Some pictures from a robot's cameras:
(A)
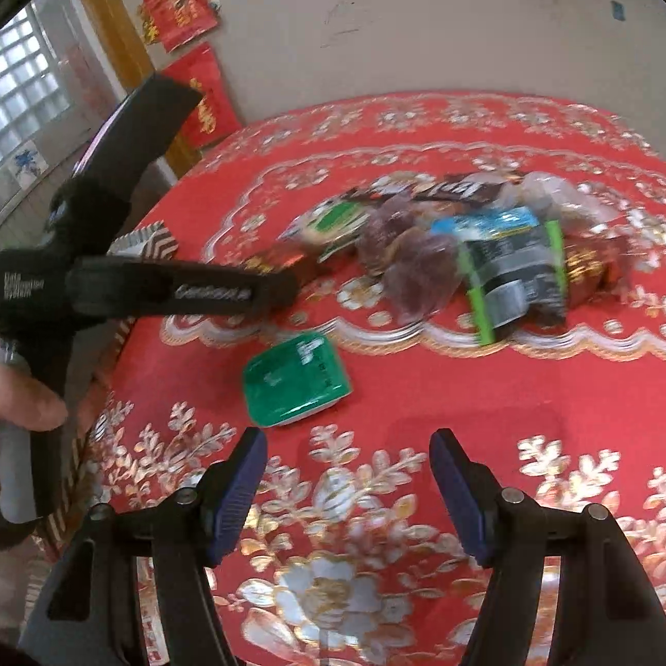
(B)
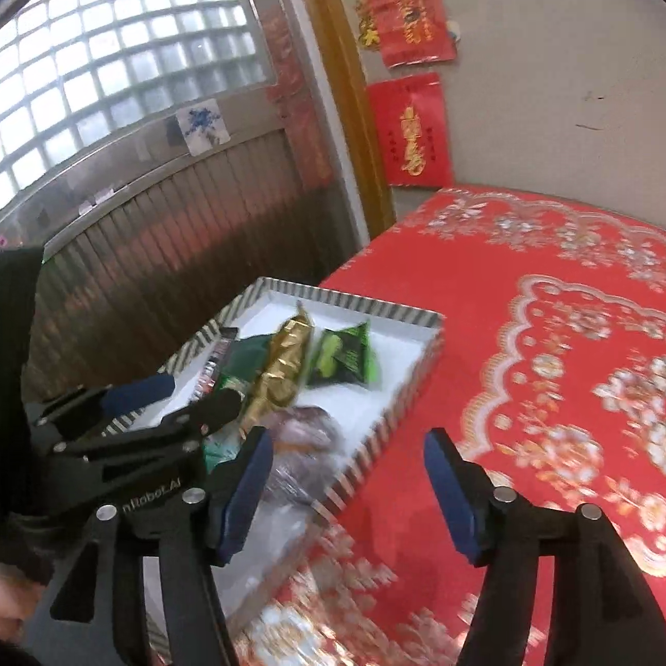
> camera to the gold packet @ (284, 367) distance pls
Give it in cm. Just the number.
25.7
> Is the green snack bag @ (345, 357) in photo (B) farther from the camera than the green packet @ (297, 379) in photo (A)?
Yes.
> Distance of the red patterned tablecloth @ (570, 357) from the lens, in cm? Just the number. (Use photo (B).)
22.7
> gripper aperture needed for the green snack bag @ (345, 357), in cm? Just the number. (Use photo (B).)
5.5
